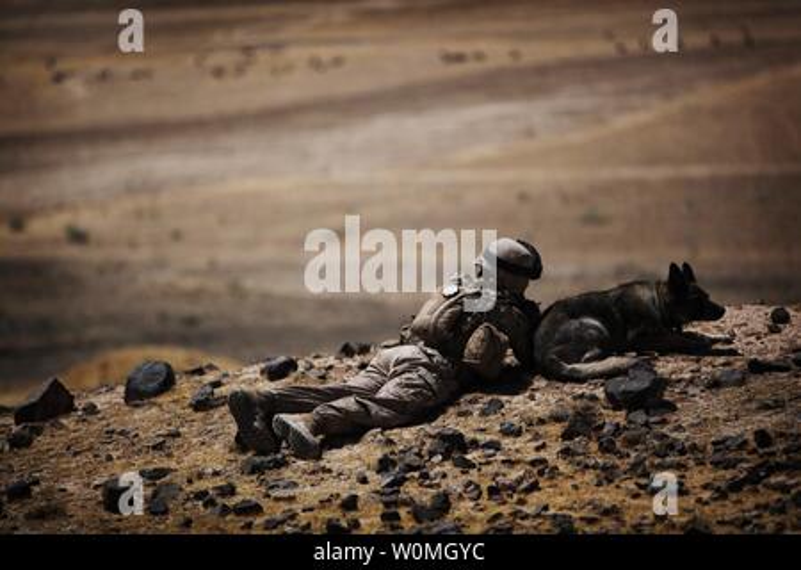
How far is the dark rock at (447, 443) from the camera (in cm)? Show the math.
Edge pixels: (428, 444), (467, 444)
True span ≈ 34.4 cm
Span in pixels = 467 - 428 = 39 px
Focal length ≈ 1470 px
Depth = focal length · true span / span in pixels = 1470 · 34.4 / 39 = 1296.6 cm
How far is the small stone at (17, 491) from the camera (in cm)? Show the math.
Edge pixels: (5, 491), (34, 484)
True span ≈ 26.7 cm
Span in pixels = √((34 - 5)² + (491 - 484)²) = 30 px
Depth = focal length · true span / span in pixels = 1470 · 26.7 / 30 = 1308.3 cm
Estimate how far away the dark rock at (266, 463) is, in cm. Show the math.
Edge pixels: (240, 466), (287, 462)
True span ≈ 41.4 cm
Span in pixels = √((287 - 240)² + (466 - 462)²) = 47 px
Depth = focal length · true span / span in pixels = 1470 · 41.4 / 47 = 1294.9 cm
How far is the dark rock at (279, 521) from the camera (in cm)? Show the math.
Edge pixels: (263, 527), (296, 515)
True span ≈ 28.8 cm
Span in pixels = √((296 - 263)² + (527 - 515)²) = 35 px
Depth = focal length · true span / span in pixels = 1470 · 28.8 / 35 = 1209.6 cm
